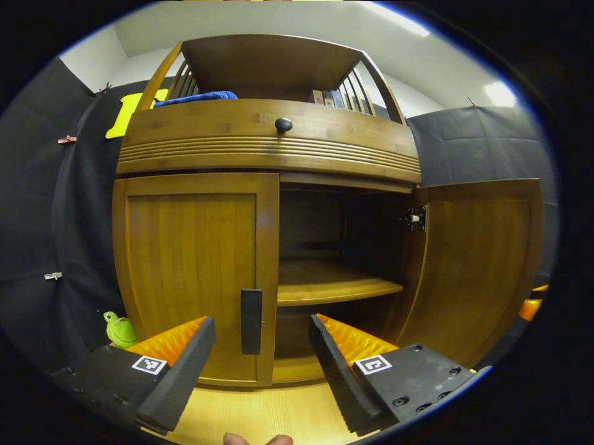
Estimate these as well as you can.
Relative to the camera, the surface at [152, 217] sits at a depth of 0.242m.
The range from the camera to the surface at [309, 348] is 0.483m.
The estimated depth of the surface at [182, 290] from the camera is 0.258m.
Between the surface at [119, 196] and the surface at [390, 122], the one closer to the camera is the surface at [119, 196].
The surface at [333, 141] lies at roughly 0.302m from the camera.
